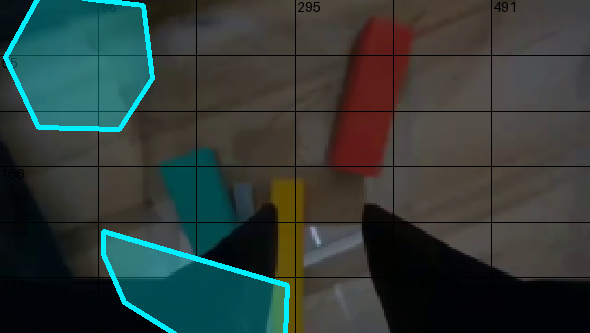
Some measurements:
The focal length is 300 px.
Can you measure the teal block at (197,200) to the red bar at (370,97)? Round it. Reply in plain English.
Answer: I get 0.10 m.
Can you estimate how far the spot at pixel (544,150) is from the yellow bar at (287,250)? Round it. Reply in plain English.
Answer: Looks like 0.17 m.
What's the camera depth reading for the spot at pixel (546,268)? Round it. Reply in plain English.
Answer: Roughly 0.18 m.
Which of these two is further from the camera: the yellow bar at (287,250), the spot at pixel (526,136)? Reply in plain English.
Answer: The spot at pixel (526,136) sits farther back.
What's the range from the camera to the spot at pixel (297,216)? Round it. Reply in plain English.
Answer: Estimated at 0.13 m.
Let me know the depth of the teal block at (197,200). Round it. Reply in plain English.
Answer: The teal block at (197,200) sits about 0.15 m away.
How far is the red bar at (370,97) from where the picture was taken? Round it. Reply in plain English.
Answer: 0.15 m or so.
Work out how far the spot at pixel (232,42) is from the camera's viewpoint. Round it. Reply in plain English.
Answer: Estimated at 0.16 m.
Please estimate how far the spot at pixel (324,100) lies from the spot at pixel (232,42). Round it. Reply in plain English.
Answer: Around 0.06 m, point to point.
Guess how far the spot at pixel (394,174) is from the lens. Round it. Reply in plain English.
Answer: 0.17 m from the camera.
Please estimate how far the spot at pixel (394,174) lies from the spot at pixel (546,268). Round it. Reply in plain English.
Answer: Roughly 0.12 m.
